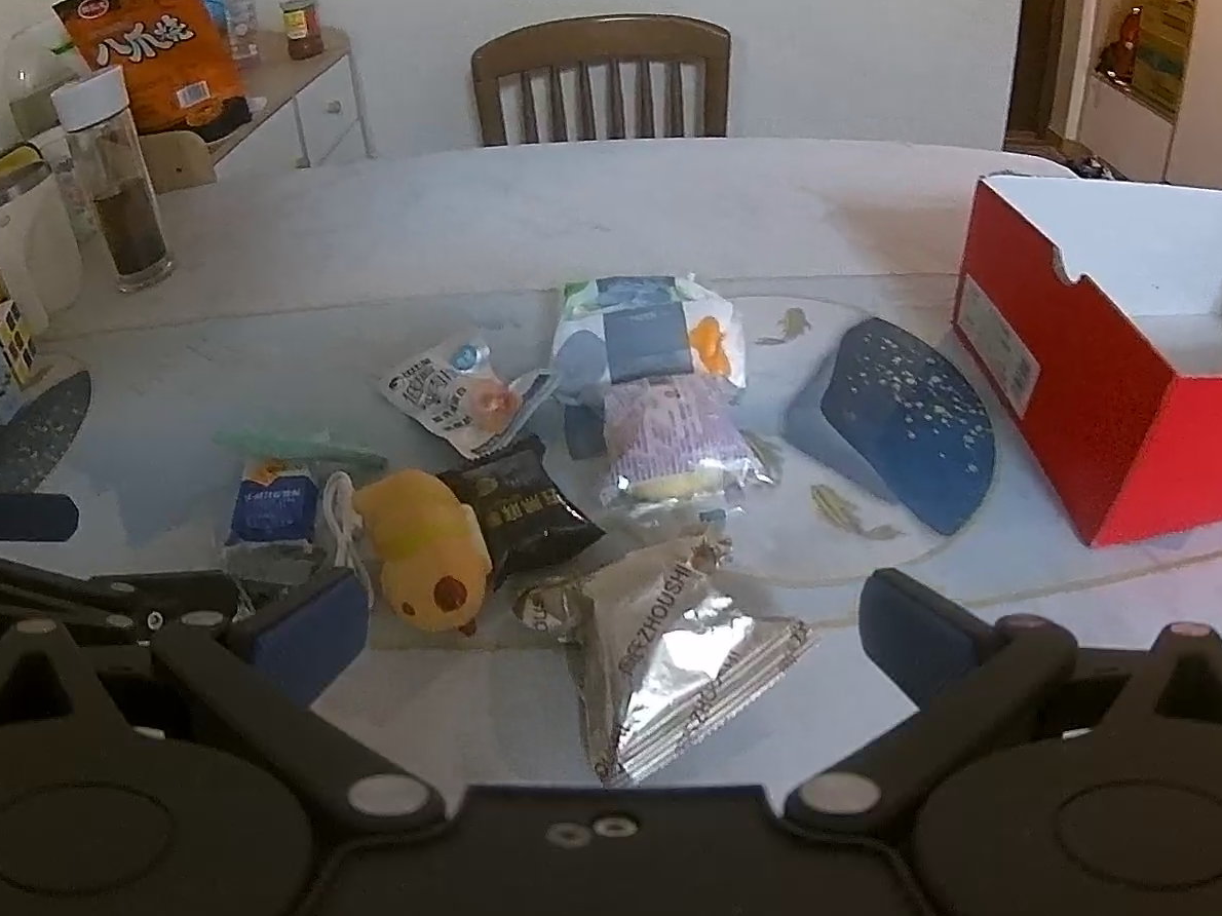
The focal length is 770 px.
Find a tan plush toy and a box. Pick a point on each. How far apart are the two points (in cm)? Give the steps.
Tan plush toy: pixel (425, 536), depth: about 30.7 cm
Box: pixel (1184, 378), depth: about 25.9 cm
Gap in the image plane: about 32.6 cm
Depth gap = 30.7 - 25.9 = 4.8 cm
Distance = sqrt(gap in the image plane^2 + depth gap^2) = sqrt(32.6^2 + 4.8^2) = 33.0 cm
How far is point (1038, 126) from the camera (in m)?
2.911
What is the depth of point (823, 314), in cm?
50.8
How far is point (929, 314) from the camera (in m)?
0.505
